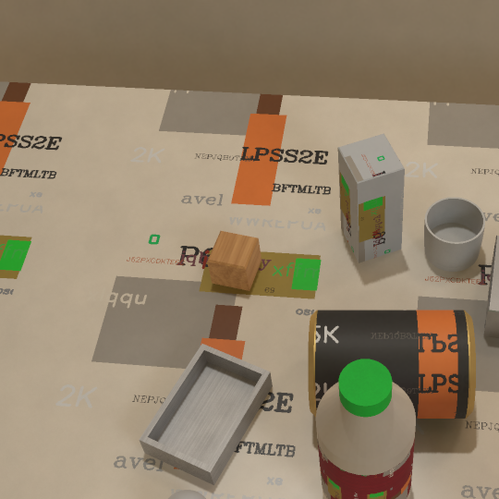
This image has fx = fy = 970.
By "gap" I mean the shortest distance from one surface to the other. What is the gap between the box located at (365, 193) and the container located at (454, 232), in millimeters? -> 17
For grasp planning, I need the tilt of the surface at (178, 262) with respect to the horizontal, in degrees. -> 0
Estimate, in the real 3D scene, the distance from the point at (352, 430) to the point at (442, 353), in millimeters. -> 107
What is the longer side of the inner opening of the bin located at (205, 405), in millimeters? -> 76
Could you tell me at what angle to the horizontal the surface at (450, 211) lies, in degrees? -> 89
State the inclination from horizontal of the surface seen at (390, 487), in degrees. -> 90
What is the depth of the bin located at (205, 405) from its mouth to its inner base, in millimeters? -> 16
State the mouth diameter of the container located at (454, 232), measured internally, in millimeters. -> 43
